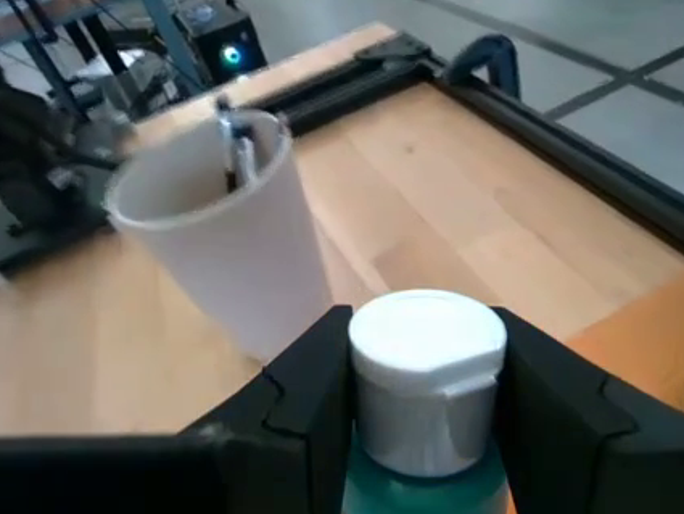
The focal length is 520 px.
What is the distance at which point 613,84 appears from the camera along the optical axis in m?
1.880

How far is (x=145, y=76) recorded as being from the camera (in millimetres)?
2458

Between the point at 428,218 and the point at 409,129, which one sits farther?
the point at 409,129

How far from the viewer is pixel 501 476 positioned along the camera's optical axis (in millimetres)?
87

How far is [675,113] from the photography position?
5.436 feet

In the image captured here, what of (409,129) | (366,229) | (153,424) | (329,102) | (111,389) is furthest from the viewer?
(329,102)

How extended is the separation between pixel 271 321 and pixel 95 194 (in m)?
0.279

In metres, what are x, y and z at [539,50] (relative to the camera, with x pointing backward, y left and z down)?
(-2.216, -0.873, -0.907)

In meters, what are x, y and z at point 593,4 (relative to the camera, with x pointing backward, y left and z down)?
(-2.393, -1.209, -1.216)

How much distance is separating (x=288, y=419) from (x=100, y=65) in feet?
10.934

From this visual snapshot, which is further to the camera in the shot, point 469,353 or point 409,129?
point 409,129

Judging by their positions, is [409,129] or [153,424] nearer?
[153,424]

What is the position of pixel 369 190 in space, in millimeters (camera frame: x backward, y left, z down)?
(-400, -21, -51)

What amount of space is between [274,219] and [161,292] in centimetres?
18.7

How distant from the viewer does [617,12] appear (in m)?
2.275

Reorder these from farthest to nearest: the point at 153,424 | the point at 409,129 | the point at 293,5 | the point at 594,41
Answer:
the point at 293,5, the point at 594,41, the point at 409,129, the point at 153,424

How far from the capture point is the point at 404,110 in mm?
470

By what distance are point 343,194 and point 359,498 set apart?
33.0 centimetres

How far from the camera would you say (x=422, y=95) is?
481 millimetres

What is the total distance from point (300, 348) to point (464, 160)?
0.335 metres

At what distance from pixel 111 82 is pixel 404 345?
9.381ft

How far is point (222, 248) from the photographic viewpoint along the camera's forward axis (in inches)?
8.80

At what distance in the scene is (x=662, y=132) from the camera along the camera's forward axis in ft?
5.291
